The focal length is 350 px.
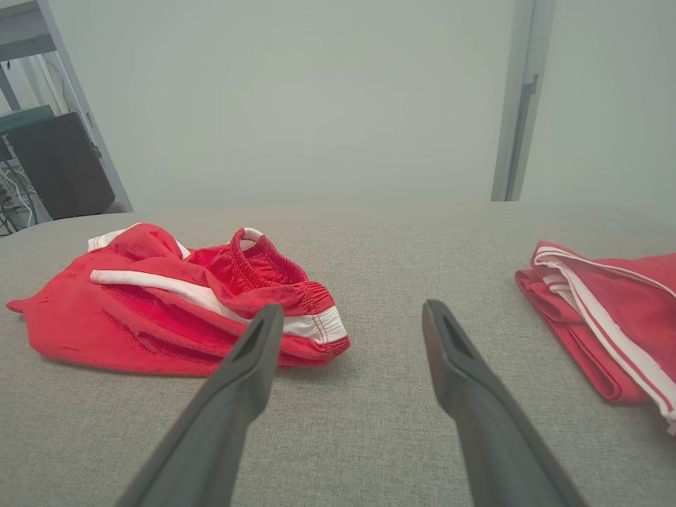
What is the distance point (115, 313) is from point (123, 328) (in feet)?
0.054

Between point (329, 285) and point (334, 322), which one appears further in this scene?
point (329, 285)

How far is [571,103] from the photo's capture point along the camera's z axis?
68.6 cm

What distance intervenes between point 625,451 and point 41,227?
2.690ft

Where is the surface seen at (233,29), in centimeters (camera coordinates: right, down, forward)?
(-21.2, -45.3, 73.8)

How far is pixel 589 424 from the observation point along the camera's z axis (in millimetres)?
198

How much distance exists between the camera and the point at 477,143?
0.756 m

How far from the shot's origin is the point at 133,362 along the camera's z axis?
0.875ft

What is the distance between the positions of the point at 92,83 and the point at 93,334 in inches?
32.15

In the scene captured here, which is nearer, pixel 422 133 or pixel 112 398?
pixel 112 398

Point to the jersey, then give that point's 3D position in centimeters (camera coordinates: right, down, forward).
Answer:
(665, 332), at (22.5, 5.3, 22.2)

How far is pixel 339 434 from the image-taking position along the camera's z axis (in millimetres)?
211

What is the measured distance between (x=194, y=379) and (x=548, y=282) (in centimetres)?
29.1

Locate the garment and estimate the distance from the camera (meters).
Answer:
(165, 309), 0.296 meters

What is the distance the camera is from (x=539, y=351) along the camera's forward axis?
0.804 feet

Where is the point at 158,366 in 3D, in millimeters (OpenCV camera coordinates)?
(-138, 87, 262)

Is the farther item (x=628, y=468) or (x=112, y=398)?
(x=112, y=398)

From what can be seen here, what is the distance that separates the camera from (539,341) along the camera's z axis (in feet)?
0.830

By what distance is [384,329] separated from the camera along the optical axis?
276mm
